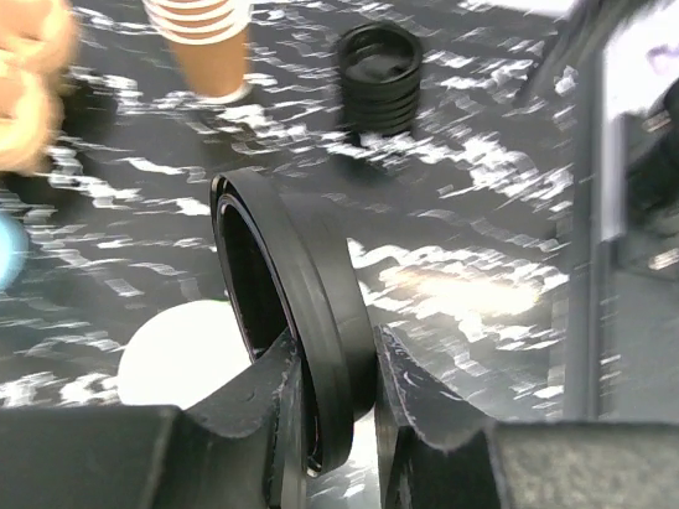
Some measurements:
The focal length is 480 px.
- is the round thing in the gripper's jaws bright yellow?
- no, the round thing in the jaws is black.
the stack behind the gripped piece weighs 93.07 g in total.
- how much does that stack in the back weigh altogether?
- 93.07 g
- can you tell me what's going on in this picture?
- a gripper is holding a round, lid-like piece over a dark marble-patterned surface, with a stack of cups and some other items in the blurry background.
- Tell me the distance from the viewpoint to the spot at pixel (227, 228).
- 16.1cm
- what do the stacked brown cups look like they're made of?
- paper or cardboard
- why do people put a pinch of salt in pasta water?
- it seasons the pasta from the inside as it cooks.
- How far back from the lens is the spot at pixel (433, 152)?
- 51.0cm
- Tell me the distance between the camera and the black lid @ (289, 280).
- 10.9cm
